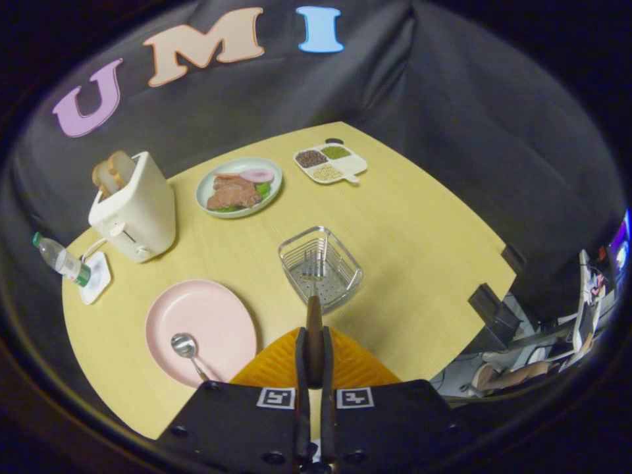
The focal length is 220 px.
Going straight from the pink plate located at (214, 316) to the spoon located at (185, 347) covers 8.1 cm.
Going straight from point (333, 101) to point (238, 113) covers 34.9 cm.
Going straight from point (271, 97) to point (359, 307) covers 73.8 cm.
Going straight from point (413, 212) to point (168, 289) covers 52.1 cm.
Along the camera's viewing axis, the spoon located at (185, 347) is 24.8 cm out.
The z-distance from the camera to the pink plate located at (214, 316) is 29.4 cm.
